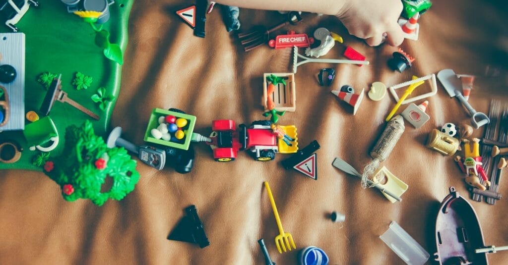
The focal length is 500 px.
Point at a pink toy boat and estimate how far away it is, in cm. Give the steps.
Location: (459, 232)
Edges: (450, 186), (464, 264)
Size in the image = √((464 − 450)² + (264 − 186)²) = 79 px
True size ≈ 7.3 cm
Distance from the camera = focal length × true size / size in the image = 500 × 7.3 / 79 = 46.2 cm
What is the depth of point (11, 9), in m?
0.46
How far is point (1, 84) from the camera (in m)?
0.45
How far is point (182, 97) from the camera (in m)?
0.48
